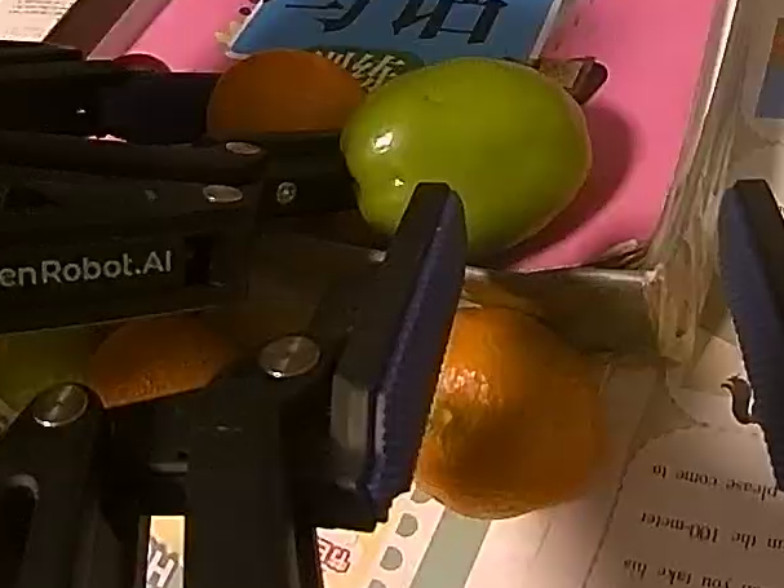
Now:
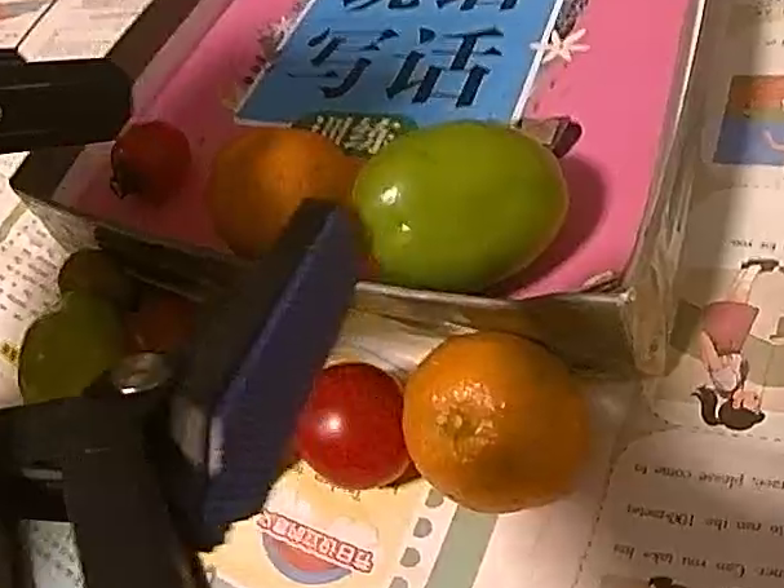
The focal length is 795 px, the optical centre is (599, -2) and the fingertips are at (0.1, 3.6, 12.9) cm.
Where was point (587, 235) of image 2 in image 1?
[610, 196]
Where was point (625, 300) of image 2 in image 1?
[652, 274]
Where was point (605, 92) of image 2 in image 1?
[635, 32]
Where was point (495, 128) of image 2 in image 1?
[510, 68]
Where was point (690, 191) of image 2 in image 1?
[730, 149]
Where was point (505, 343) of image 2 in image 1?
[508, 322]
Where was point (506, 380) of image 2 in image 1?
[505, 367]
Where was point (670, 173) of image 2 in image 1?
[709, 128]
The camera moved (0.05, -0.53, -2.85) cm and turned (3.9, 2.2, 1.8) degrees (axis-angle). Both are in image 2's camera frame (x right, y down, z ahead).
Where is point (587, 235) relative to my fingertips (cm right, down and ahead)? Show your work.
In image 1: (610, 196)
Lens distortion: too large to triangulate
Depth ≈ 20.7 cm
Right of the camera ≈ -0.3 cm
Down from the camera ≈ 6.4 cm
From the fingertips = (right, down, depth) − fingertips = (-0.3, 6.4, 20.7) − (0.1, 3.6, 12.9) = (-0.4, 2.8, 7.8) cm
Is that point where the fingertips would close? no
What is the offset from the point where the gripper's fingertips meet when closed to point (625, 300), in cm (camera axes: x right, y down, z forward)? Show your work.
In image 1: (652, 274)
Lens distortion: too large to triangulate
Depth ≈ 15.5 cm
Right of the camera ≈ 0.5 cm
Down from the camera ≈ 6.2 cm
From the fingertips = (right, down, depth) − fingertips = (0.5, 6.2, 15.5) − (0.1, 3.6, 12.9) = (0.4, 2.6, 2.6) cm
Is that point where the fingertips would close? no
